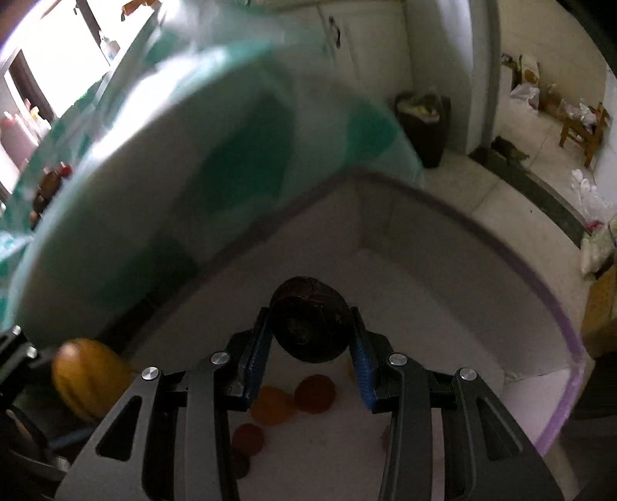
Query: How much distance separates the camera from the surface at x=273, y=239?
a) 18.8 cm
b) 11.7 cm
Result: a
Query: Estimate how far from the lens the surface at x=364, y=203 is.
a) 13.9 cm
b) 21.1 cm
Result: b
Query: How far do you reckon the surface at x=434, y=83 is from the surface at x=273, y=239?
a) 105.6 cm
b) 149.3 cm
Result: a
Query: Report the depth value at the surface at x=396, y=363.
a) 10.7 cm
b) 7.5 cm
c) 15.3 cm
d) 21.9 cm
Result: b
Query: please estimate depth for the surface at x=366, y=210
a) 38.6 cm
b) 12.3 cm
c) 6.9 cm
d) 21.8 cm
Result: d
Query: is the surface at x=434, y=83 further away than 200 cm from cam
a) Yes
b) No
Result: b
